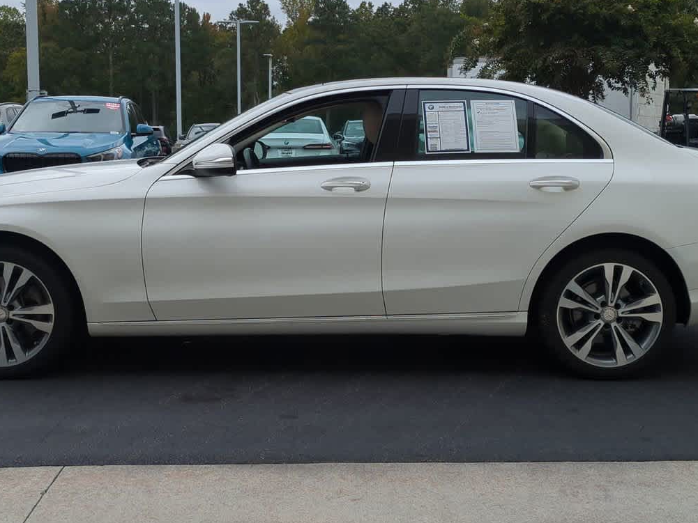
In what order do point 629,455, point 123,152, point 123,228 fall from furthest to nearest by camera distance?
point 123,152 → point 123,228 → point 629,455

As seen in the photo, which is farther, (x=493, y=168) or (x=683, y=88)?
(x=683, y=88)

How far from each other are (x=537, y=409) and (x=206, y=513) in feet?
6.37

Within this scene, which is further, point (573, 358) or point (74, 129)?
point (74, 129)

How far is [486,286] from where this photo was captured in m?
5.24

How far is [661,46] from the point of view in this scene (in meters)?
28.3

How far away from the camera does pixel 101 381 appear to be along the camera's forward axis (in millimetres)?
5396

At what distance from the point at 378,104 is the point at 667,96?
28.2m

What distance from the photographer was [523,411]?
16.0ft

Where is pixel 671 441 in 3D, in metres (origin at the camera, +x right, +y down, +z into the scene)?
(1.41, 0.79, 4.45)

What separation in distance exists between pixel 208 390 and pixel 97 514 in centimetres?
166

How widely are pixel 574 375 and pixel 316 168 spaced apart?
1.77 meters

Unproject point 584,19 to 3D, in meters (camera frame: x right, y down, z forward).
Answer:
(6.53, -6.73, 27.80)

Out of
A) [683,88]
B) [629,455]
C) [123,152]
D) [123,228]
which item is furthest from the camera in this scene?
[683,88]

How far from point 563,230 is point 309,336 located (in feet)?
6.70

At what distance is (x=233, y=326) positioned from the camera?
528cm

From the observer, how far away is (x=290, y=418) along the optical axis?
476 cm

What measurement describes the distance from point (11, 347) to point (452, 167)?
2.50m

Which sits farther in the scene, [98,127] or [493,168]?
[98,127]

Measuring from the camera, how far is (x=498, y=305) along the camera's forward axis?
528 centimetres

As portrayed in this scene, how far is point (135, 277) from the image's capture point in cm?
519

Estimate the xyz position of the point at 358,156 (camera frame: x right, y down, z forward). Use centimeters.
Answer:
(5, -56, 533)

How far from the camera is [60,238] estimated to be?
5162mm
